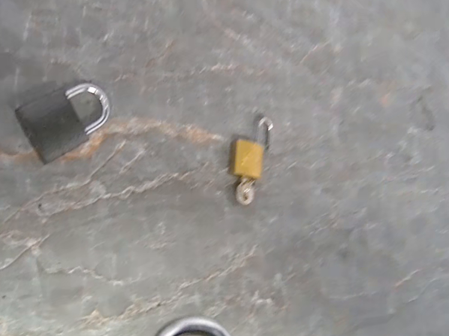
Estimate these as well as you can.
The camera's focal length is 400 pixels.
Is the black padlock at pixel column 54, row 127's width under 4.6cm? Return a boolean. true
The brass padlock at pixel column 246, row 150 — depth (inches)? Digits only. 11.8
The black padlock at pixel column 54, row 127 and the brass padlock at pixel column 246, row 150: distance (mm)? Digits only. 141
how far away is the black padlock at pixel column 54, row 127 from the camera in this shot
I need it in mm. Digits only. 221
